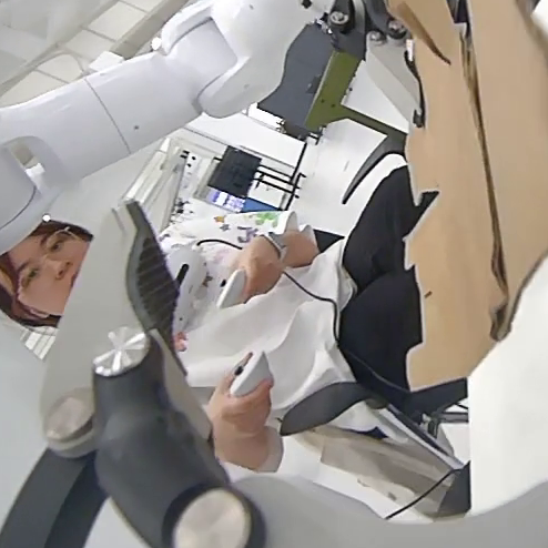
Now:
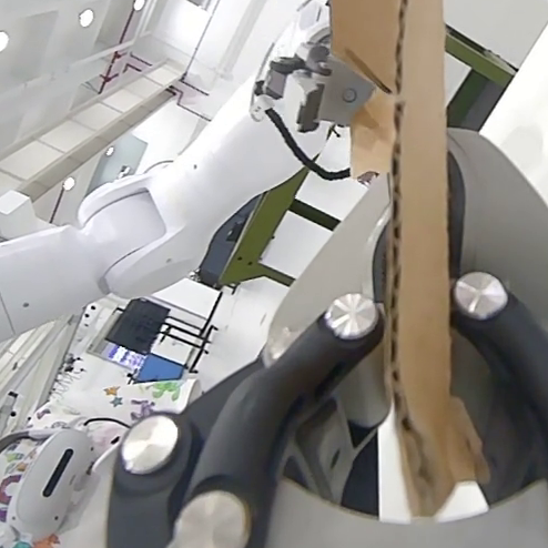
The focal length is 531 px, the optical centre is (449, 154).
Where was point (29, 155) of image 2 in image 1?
[116, 16]
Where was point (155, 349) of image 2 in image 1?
[252, 194]
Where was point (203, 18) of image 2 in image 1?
out of view
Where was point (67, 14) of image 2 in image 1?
out of view
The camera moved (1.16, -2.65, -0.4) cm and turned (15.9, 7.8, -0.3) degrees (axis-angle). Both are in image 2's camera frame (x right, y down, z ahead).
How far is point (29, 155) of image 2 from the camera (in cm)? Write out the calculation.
Match in image 1: (116, 16)
Lens distortion: too large to triangulate
Depth ≈ 488.1 cm
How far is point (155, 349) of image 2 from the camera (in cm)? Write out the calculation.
Match in image 1: (252, 194)
Lens distortion: too large to triangulate
Depth ≈ 398.5 cm
